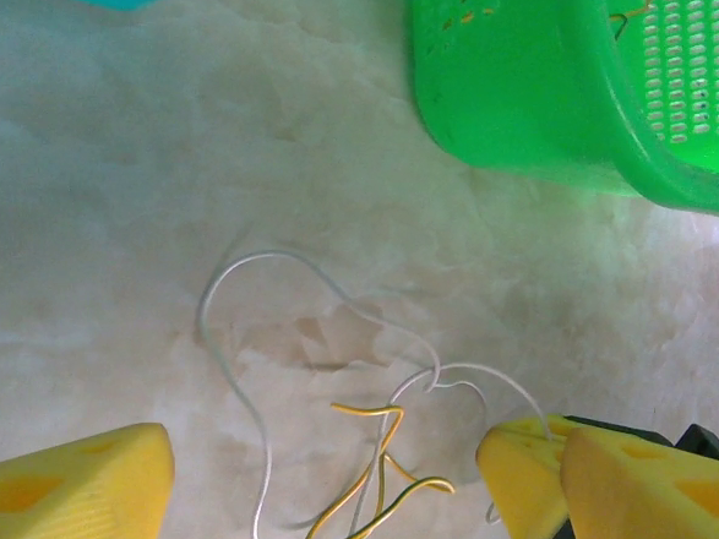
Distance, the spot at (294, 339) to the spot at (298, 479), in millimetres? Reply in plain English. From the spot at (294, 339) to the spot at (298, 479) it is 49 mm.
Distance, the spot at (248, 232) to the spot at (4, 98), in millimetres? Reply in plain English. From the spot at (248, 232) to the spot at (4, 98) it is 74 mm.
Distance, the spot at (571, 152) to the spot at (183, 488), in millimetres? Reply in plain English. From the spot at (571, 152) to the spot at (183, 488) it is 161 mm.
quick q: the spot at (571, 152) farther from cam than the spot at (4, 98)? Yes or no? Yes
